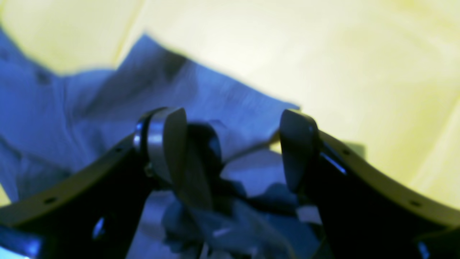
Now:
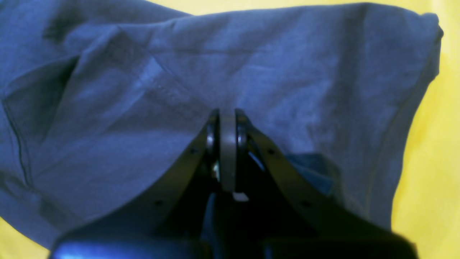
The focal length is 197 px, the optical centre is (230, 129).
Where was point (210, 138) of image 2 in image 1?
moved
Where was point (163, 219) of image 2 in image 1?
on the gripper
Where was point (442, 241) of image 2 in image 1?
out of view
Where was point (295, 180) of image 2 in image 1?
on the gripper
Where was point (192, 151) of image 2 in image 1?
on the gripper
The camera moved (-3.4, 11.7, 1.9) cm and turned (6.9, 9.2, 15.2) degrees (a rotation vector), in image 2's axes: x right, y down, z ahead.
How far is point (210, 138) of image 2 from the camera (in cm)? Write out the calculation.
In image 1: it moved, so can't triangulate
Depth by eye ≈ 9.2 cm
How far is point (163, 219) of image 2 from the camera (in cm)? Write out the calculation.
In image 1: it moves with the camera, so can't triangulate
Depth by eye ≈ 5.1 cm
